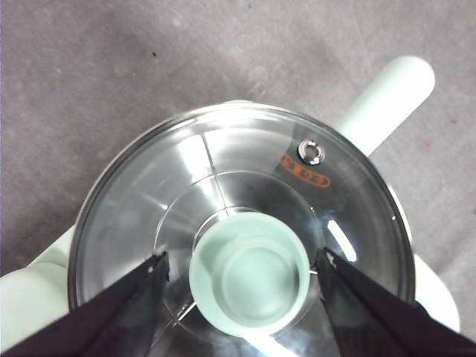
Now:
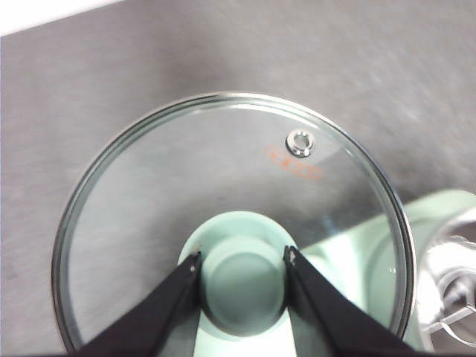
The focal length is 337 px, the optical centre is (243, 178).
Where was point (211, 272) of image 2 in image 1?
moved
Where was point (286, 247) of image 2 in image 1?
on the gripper
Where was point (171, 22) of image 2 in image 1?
out of view
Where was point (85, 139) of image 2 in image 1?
out of view
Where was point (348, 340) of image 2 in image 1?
on the gripper
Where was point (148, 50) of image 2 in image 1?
out of view
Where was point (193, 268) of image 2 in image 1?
on the gripper
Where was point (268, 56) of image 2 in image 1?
out of view
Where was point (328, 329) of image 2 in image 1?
on the gripper
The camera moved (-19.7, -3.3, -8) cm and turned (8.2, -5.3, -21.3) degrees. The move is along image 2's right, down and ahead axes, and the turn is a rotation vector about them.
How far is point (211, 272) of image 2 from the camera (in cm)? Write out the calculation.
Match in image 1: it moved, so can't triangulate
Depth by eye ≈ 10.6 cm
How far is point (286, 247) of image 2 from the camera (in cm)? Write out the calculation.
Match in image 1: it moves with the camera, so can't triangulate
Depth by eye ≈ 11.7 cm
